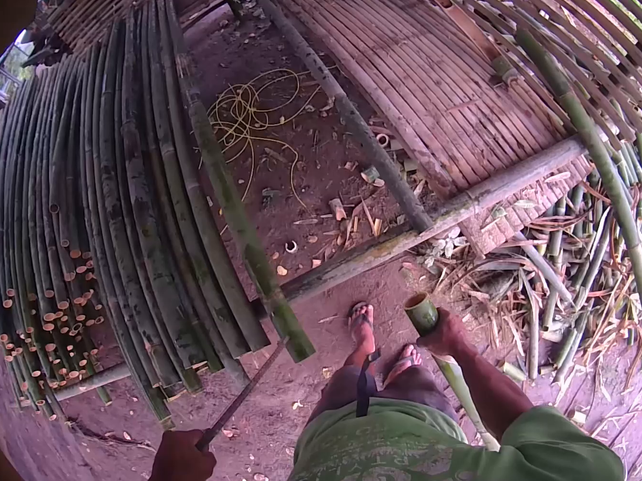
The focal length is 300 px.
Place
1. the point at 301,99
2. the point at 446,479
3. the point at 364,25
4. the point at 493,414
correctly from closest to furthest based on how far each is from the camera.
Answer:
the point at 446,479
the point at 493,414
the point at 364,25
the point at 301,99

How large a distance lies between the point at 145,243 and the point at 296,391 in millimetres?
914

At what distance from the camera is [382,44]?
802mm

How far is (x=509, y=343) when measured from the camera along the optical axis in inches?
43.03

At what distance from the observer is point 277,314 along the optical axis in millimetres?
660

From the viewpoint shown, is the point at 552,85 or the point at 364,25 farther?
the point at 364,25

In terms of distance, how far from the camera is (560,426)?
0.202 metres

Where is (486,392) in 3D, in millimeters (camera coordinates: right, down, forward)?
(264, 258, 387)

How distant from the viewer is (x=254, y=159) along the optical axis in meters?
1.454

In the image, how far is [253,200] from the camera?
55.04 inches

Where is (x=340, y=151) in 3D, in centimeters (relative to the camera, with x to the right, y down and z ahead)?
(8.8, -42.3, 136.0)

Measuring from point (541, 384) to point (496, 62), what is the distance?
141.0cm

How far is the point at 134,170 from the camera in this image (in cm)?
78.3

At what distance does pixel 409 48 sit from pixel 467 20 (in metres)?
0.230

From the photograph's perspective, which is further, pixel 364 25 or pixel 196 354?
pixel 364 25

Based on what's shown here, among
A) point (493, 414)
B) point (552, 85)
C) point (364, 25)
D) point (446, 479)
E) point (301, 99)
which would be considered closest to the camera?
point (446, 479)

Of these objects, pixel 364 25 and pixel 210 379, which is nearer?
pixel 364 25

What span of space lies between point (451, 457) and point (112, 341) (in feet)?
6.049

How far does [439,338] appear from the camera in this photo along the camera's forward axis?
52.4cm

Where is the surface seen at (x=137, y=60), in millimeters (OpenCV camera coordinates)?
(-946, -854, 1038)

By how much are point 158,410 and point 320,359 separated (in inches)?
29.83

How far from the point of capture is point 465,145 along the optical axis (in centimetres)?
69.4

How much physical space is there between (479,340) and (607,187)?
2.846 feet
